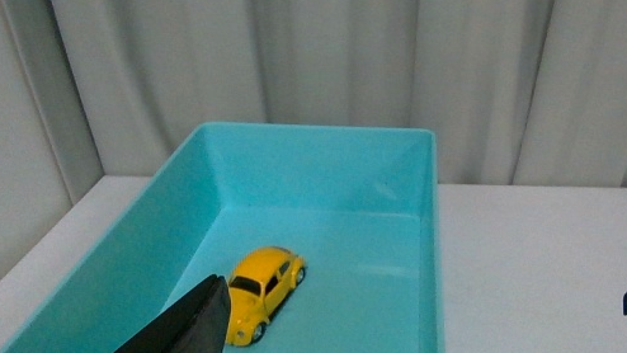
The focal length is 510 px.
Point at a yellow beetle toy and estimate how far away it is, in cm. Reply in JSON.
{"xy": [263, 295], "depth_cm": 37.9}
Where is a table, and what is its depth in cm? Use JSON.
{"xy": [571, 279], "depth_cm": 47.1}
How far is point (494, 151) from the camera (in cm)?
55.3
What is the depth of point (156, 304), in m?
0.418
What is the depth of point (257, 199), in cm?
52.7
